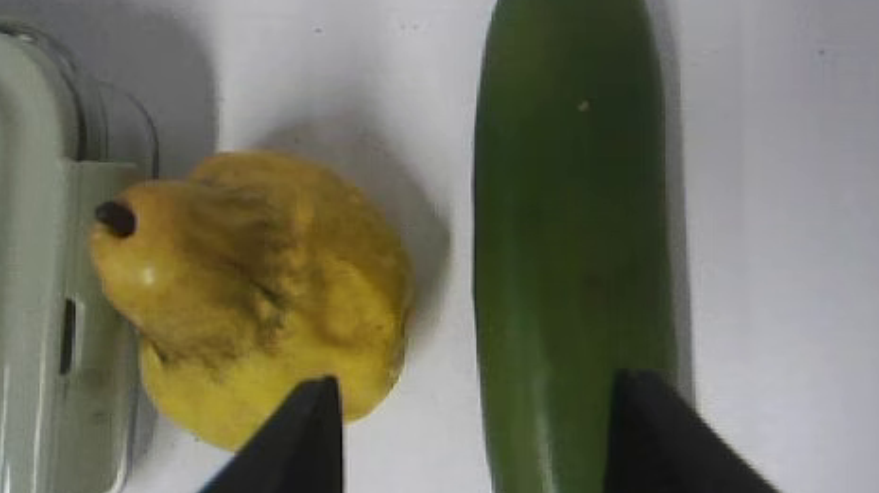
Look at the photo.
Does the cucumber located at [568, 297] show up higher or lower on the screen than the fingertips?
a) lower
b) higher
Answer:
b)
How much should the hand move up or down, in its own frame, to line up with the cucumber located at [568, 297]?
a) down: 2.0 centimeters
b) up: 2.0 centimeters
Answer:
a)
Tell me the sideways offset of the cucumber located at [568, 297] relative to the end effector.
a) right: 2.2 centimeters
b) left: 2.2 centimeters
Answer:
a)
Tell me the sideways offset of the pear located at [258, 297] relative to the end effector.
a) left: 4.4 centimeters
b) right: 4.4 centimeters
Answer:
a)
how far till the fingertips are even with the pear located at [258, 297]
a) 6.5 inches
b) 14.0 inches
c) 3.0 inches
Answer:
c)
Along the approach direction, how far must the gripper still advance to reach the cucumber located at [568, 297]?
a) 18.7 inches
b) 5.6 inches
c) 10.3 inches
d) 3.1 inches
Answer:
d)
